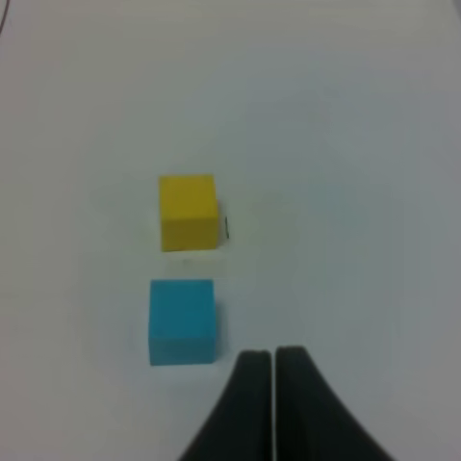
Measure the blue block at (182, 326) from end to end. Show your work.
Actual size ≈ 5.2 cm
Edge pixels: (182, 280), (182, 364)
Size in the image = 364 − 280 = 84 px
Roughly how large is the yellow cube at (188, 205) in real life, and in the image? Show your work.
Actual size ≈ 5.1 cm
Edge pixels: (187, 176), (190, 249)
Size in the image = √((190 − 187)² + (249 − 176)²) = 73 px
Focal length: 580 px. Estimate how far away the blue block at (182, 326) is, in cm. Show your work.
Depth = focal length × actual size ÷ size in the image = 580 × 5.2 ÷ 84 = 35.9 cm
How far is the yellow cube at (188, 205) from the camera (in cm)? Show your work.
Depth = focal length × actual size ÷ size in the image = 580 × 5.1 ÷ 73 = 40.5 cm
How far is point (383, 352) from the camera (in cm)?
37.5
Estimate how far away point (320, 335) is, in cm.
38.0
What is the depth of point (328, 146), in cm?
49.3
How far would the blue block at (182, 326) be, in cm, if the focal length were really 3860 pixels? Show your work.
Depth = focal length × actual size ÷ size in the image = 3860 × 5.2 ÷ 84 = 239.0 cm
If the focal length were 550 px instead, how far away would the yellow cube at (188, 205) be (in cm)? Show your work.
Depth = focal length × actual size ÷ size in the image = 550 × 5.1 ÷ 73 = 38.4 cm
